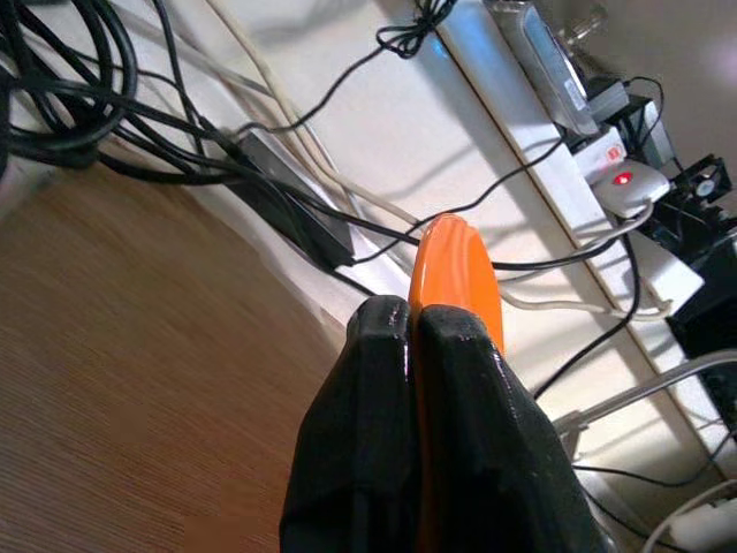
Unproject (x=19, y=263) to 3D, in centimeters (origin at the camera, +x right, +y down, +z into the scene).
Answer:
(-13.6, -0.7, 18.0)

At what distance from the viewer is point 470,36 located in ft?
1.248

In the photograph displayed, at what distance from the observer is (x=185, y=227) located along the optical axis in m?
0.288

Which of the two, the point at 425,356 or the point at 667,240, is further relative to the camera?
the point at 667,240

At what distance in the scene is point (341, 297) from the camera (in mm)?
428

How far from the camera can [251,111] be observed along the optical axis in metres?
0.399

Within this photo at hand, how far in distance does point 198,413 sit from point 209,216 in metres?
0.158

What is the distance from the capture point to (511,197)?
0.484 meters

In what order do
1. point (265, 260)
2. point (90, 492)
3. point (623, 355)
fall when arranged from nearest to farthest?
point (90, 492) → point (265, 260) → point (623, 355)

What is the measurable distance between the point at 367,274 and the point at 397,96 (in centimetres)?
17.7

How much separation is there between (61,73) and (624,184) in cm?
50.9

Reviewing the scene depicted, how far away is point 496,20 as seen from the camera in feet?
1.217

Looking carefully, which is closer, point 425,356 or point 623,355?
point 425,356

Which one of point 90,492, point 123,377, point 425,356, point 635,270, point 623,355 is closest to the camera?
point 425,356

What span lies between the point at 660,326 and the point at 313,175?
0.466 meters

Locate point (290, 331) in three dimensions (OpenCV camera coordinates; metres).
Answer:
(-0.053, 0.035, 0.316)

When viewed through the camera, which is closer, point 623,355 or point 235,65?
point 235,65

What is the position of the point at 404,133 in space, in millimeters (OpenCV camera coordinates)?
(34, -139, 437)

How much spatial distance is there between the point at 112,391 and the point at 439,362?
15.4 centimetres

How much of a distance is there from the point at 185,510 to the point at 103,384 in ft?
0.186

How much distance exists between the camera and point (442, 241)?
0.134m

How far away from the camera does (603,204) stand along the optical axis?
511mm

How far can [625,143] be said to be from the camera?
510 millimetres
